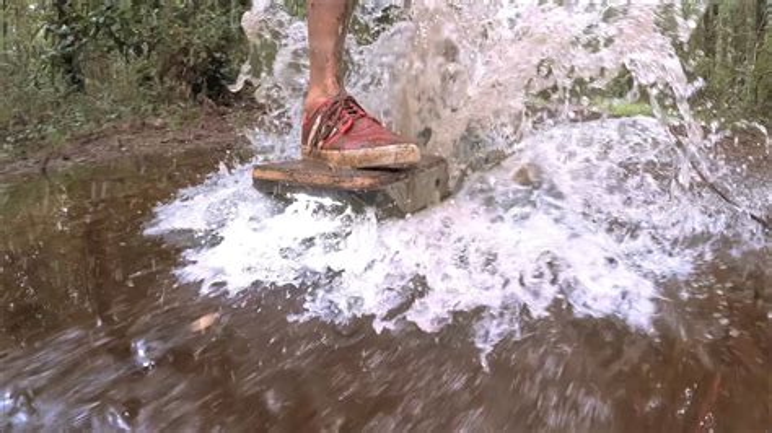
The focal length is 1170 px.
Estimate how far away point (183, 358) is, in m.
1.990
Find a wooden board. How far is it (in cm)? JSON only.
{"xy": [360, 183], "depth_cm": 243.7}
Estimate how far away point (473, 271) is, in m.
2.224
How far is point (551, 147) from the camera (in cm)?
276.5
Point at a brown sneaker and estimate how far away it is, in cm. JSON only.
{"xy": [354, 137], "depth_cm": 254.9}
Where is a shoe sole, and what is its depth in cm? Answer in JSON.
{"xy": [370, 157], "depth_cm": 250.5}
